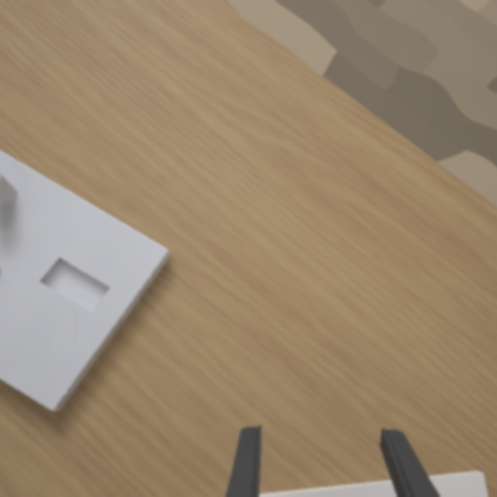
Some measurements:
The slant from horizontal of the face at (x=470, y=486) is 0 degrees.
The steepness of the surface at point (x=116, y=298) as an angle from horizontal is 0 degrees.
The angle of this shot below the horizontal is 70 degrees.
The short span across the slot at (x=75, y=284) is 13 mm.
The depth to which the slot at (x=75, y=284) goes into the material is 4 mm.
